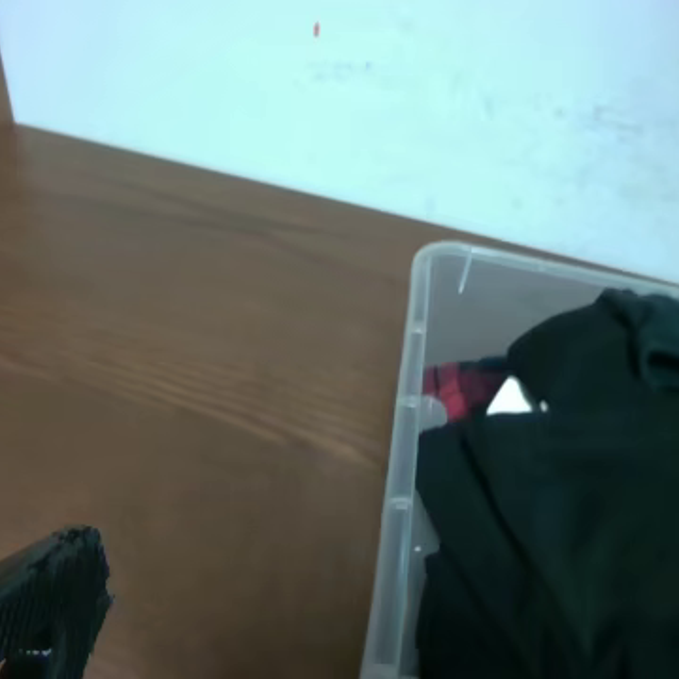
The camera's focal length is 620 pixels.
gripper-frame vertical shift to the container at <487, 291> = down 6.0 cm
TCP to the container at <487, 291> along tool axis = 26.6 cm
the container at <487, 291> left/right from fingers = right 5.9 cm
